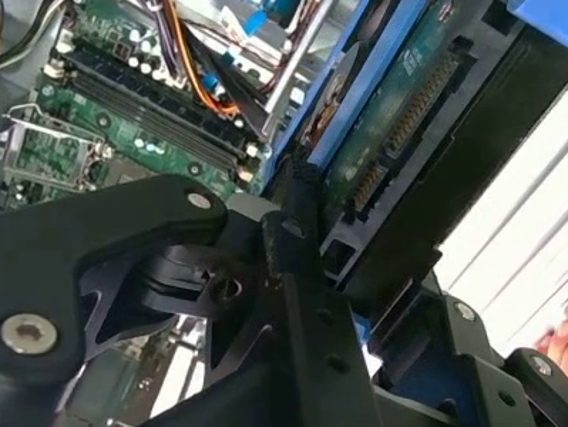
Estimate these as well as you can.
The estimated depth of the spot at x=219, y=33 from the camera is 34.7 centimeters.
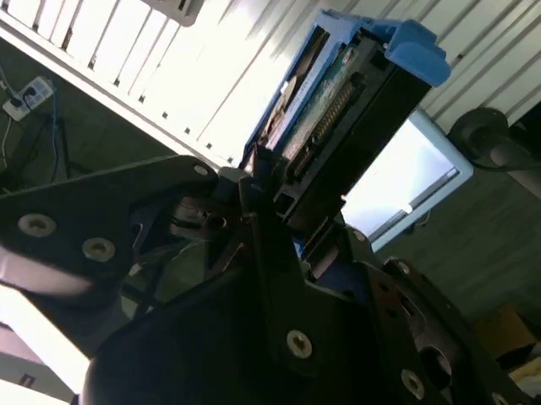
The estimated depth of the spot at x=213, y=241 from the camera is 11.0 centimeters.
